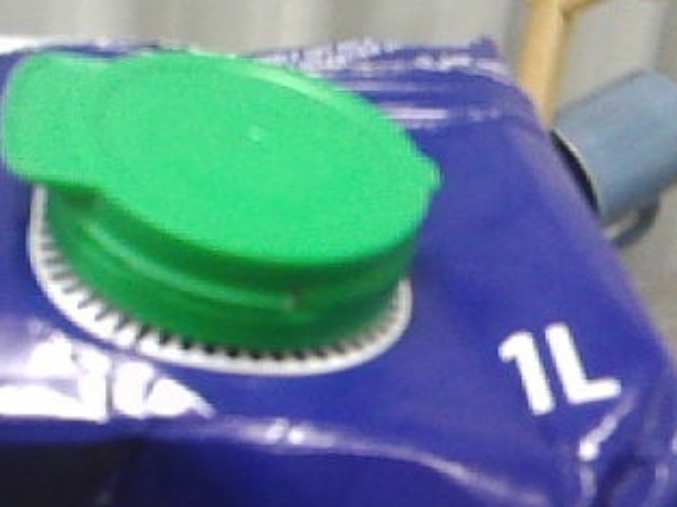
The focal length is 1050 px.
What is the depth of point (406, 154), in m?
0.073
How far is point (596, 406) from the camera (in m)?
0.070
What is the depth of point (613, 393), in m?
0.070
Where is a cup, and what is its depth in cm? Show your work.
Position in the image: (628, 141)
Opposite edges: (602, 87), (663, 192)
Size in pixels = √((663 − 602)² + (192 − 87)²) = 121 px
Real size ≈ 6.4 cm
Distance = focal length × real size ÷ size in pixels = 1050 × 6.4 ÷ 121 = 55.5 cm
